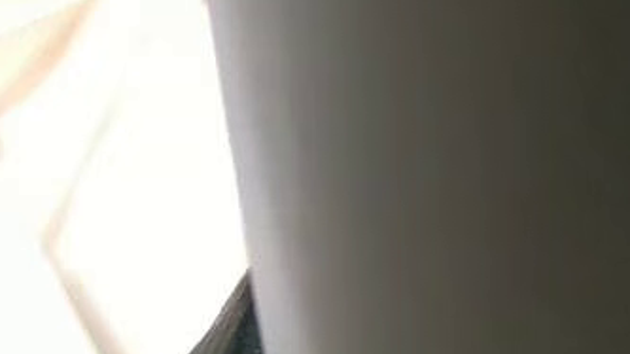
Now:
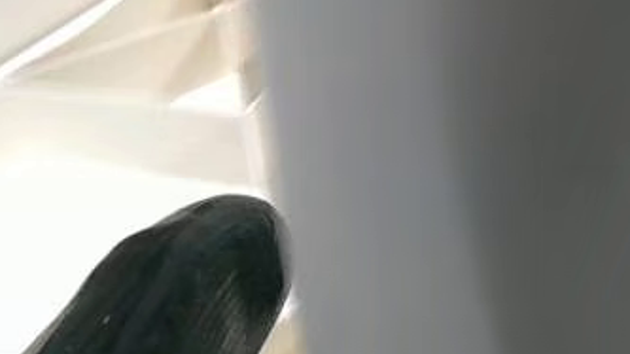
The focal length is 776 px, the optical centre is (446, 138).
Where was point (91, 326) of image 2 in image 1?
on the gripper
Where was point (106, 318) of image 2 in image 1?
on the gripper
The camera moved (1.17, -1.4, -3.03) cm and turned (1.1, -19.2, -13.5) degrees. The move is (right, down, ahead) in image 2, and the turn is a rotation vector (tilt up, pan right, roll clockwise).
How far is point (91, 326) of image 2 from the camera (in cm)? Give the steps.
Match in image 1: it moves with the camera, so can't triangulate
Depth by eye ~ 6.4 cm
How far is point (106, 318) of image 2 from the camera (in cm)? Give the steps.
Match in image 1: it moves with the camera, so can't triangulate
Depth by eye ~ 6.5 cm
